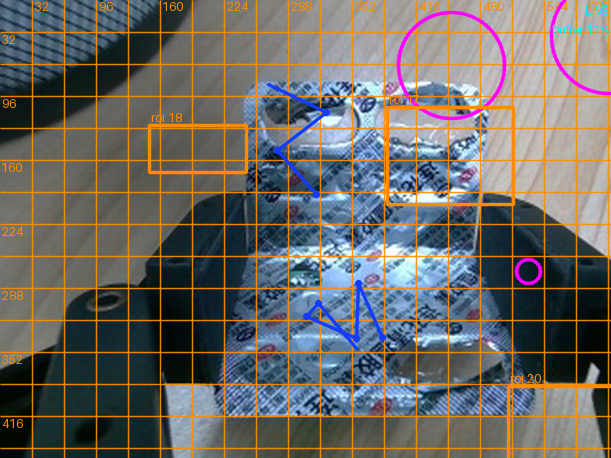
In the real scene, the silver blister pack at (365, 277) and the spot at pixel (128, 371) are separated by 48 mm, point to point.
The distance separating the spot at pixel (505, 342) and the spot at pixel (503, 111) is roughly 96 mm.
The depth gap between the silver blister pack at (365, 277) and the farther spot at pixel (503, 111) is 54 mm.
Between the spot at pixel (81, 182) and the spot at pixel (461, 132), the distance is 115 mm.
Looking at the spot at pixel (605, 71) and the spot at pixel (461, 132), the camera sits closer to the spot at pixel (461, 132).
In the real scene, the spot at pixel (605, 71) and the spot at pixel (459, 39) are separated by 56 mm, point to point.
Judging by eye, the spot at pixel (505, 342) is 73 mm from the camera.
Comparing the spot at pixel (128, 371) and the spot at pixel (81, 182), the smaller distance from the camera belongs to the spot at pixel (128, 371).
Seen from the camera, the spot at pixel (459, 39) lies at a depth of 154 mm.
